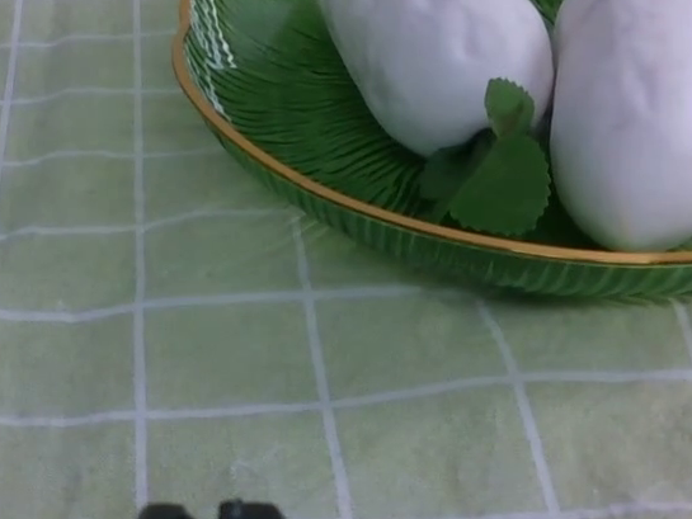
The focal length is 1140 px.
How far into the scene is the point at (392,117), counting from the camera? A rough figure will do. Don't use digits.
Three hundred sixty millimetres
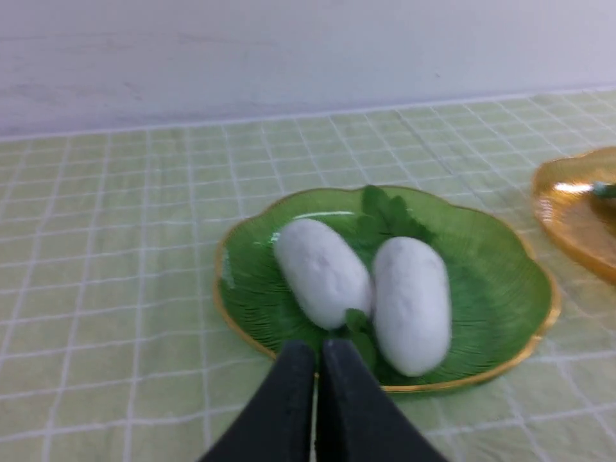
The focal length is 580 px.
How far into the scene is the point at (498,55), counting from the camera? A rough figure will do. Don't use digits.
Eight hundred millimetres
